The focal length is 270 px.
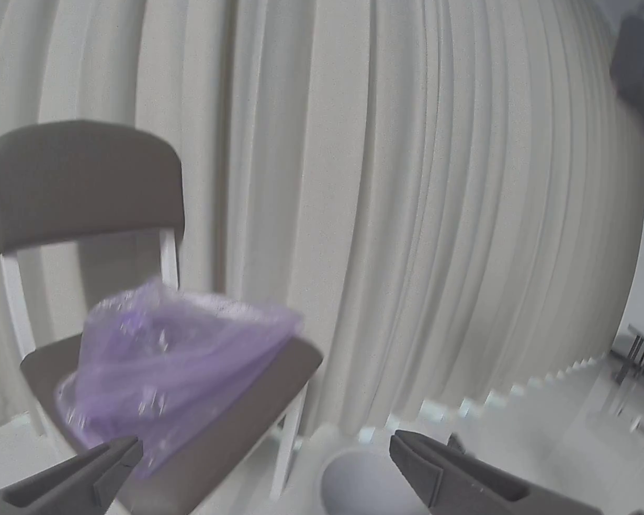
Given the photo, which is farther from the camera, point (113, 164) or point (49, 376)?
point (113, 164)

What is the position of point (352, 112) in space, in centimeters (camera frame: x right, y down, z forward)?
(7.8, -32.4, 58.9)

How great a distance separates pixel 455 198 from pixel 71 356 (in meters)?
0.923

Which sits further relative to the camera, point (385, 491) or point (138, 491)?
point (385, 491)

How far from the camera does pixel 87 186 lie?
34.6 cm

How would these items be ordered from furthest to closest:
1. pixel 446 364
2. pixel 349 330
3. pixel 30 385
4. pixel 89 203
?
pixel 446 364 > pixel 349 330 > pixel 89 203 > pixel 30 385

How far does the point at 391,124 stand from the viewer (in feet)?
2.030

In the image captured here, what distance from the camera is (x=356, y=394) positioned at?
752mm

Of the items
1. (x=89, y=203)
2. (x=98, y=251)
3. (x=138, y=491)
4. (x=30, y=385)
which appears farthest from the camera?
(x=98, y=251)

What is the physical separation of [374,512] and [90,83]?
111.8 centimetres

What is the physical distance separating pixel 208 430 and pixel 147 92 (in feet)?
2.190

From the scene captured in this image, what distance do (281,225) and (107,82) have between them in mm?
508

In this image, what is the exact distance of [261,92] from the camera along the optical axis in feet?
1.654

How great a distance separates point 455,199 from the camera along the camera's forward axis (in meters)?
0.743

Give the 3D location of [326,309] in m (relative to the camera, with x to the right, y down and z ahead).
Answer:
(0.012, 0.126, 0.667)

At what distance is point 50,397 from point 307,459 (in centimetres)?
71.9

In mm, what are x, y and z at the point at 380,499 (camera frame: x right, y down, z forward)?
(157, 509, 451)

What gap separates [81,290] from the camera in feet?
1.448

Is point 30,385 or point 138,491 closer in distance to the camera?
point 138,491

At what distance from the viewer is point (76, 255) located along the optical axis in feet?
1.404

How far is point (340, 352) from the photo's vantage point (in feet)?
2.450

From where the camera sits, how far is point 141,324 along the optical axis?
1.049 ft

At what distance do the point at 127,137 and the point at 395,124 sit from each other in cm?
56.9
